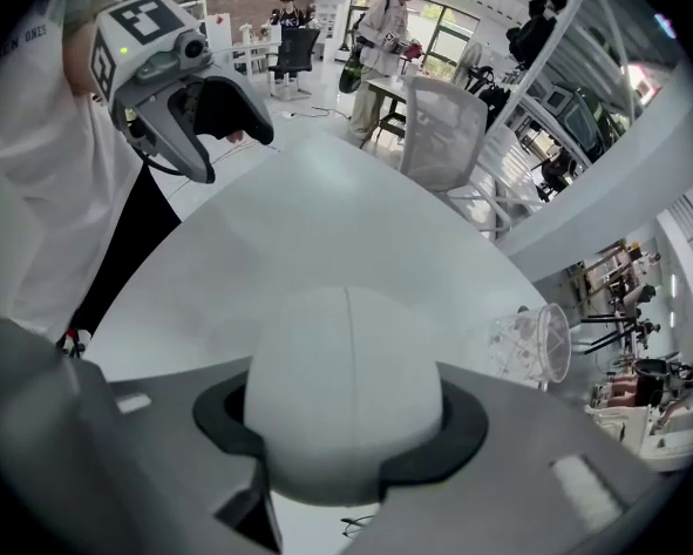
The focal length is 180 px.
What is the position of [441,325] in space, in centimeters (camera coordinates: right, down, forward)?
(11.7, 6.0, 20.2)

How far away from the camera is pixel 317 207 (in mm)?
225

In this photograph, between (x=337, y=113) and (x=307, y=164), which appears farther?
(x=337, y=113)

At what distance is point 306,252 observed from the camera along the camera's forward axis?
0.202 meters

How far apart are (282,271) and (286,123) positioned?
207.1 cm

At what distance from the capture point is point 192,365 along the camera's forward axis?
138mm

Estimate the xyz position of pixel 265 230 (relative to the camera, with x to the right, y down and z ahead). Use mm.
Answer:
(-99, -57, 200)

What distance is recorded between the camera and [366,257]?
214 millimetres

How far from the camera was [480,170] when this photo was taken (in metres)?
1.555

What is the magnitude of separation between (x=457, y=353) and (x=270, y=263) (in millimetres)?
251

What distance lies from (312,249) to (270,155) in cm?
155.2

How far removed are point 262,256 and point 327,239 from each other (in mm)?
81

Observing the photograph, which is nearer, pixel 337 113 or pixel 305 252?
pixel 305 252

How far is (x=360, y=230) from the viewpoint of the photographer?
0.225 meters

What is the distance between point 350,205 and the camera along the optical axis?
0.774 ft

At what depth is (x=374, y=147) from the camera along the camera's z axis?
1.493 m

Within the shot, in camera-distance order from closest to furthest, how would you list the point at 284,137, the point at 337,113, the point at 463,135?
the point at 463,135, the point at 284,137, the point at 337,113

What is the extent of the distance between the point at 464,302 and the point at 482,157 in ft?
3.290

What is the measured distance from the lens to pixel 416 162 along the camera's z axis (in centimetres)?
46.9

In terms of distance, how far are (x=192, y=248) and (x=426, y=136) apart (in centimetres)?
62.4

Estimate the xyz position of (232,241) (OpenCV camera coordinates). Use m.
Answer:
(-0.137, -0.043, 0.187)

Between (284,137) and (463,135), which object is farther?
(284,137)

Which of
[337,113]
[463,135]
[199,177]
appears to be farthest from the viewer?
[337,113]
